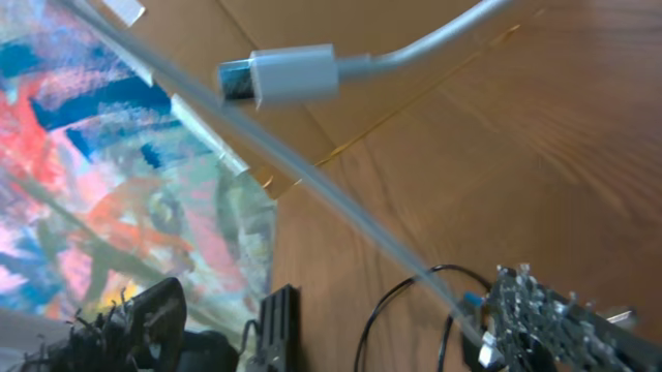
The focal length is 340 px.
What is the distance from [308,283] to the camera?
1.717 feet

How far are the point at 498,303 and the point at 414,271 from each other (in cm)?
33.7

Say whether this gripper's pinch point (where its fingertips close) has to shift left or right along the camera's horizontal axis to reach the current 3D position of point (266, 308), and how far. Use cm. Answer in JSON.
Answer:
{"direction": "left", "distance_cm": 9.3}

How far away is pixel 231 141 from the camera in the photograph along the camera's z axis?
78.5 cm

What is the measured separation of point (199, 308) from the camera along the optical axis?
3.395ft

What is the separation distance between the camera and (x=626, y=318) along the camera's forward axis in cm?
25.2

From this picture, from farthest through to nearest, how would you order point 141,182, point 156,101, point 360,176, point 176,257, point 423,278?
point 176,257
point 141,182
point 156,101
point 360,176
point 423,278

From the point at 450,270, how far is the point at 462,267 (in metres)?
0.01

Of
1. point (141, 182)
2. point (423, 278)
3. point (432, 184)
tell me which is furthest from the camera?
point (141, 182)

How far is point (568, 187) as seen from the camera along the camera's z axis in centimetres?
36.0

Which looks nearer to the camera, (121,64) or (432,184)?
(432,184)

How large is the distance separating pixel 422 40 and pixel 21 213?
1.05 m

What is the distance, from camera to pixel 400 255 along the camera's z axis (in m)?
0.44

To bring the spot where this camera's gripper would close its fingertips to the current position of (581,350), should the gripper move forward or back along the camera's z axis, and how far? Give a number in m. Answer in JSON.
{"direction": "back", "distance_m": 0.034}

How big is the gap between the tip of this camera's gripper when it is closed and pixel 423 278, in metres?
0.33

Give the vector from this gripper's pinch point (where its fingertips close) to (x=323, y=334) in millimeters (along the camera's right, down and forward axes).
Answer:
(-6, 157, 334)

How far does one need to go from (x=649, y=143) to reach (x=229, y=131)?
0.71 m

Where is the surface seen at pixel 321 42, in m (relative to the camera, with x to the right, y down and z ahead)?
(-0.014, -0.294, 0.693)

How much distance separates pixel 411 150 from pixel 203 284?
29.13 inches

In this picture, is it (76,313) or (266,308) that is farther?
(76,313)

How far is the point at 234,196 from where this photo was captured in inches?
33.92

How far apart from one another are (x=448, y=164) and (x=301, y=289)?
300 millimetres

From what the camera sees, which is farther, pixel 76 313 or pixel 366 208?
pixel 76 313

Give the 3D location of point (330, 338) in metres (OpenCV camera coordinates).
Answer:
(0.003, 0.192, 0.417)

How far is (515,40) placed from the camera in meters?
0.67

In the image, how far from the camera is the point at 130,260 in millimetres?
933

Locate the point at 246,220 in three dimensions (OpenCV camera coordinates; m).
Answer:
(-0.217, 0.096, 0.898)
